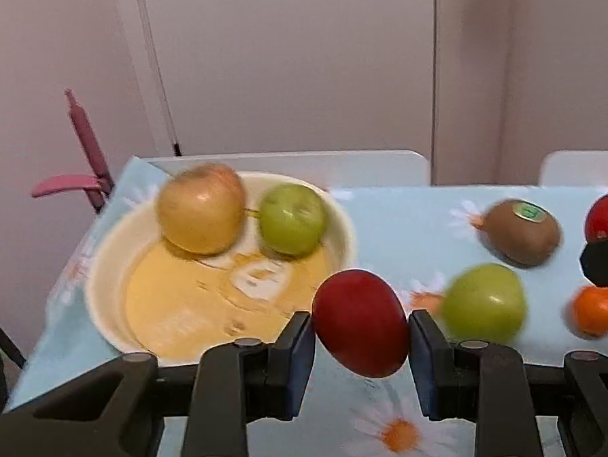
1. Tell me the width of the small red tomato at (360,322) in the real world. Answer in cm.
2.5 cm
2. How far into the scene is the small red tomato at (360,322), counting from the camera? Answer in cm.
14.1 cm
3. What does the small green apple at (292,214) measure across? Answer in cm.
5.1 cm
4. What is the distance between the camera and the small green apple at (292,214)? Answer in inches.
14.2 in
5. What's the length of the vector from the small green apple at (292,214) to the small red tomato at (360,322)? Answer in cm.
22.8 cm
